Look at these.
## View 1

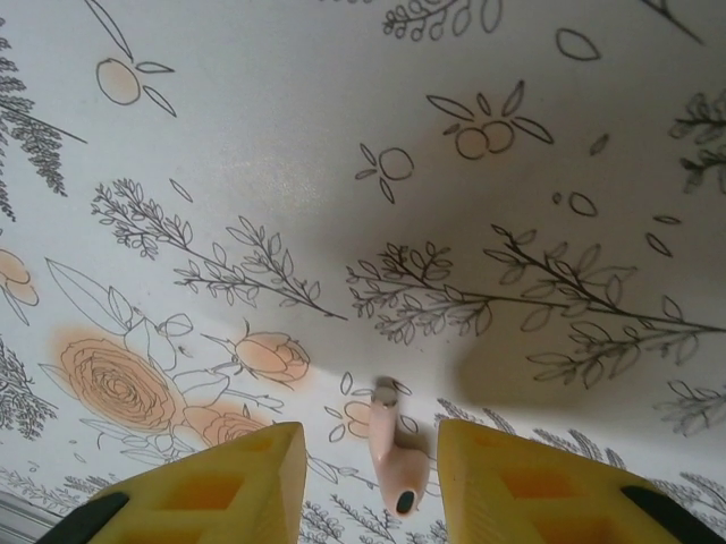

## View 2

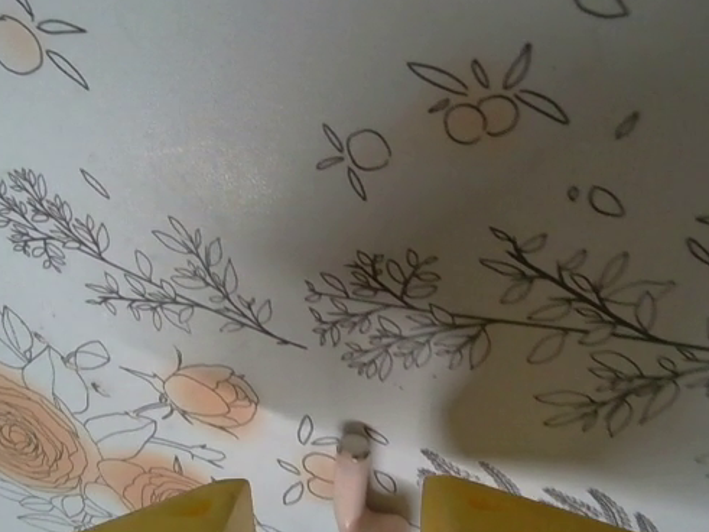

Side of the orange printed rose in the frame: left.
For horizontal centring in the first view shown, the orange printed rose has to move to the right.
